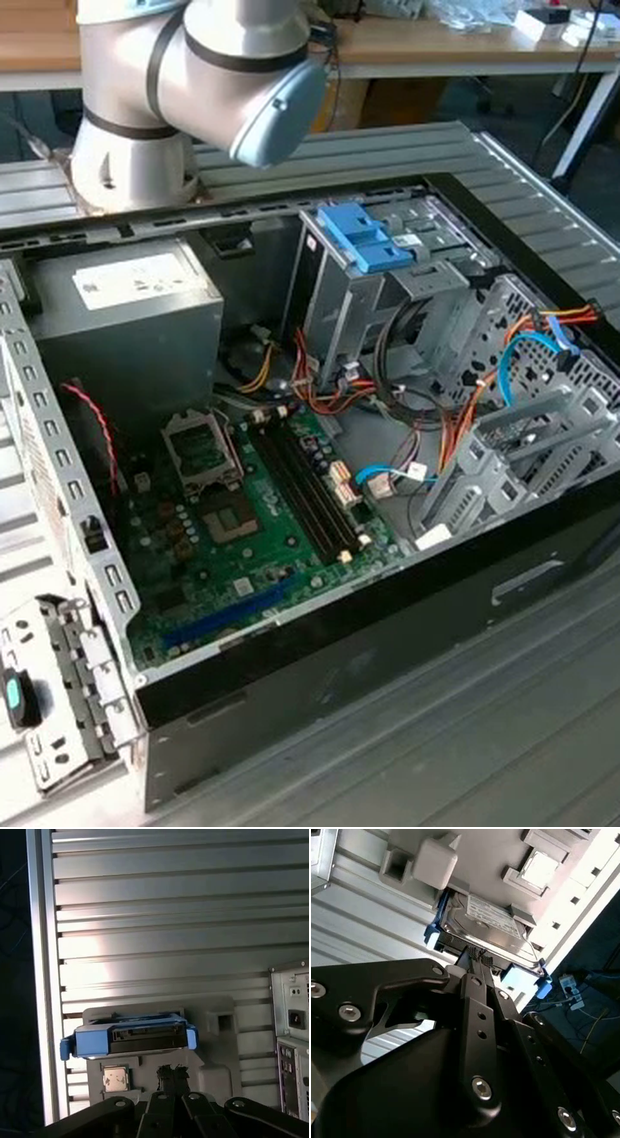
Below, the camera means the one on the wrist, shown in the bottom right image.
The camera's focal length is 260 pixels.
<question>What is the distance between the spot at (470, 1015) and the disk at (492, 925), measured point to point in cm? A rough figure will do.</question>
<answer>about 18 cm</answer>
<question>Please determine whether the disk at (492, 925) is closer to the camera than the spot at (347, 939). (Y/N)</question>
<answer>Y</answer>
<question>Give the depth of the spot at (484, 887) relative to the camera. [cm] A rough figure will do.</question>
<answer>about 33 cm</answer>
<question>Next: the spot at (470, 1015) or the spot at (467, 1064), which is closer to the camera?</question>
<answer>the spot at (467, 1064)</answer>
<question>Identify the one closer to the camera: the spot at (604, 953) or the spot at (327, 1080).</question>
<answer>the spot at (327, 1080)</answer>
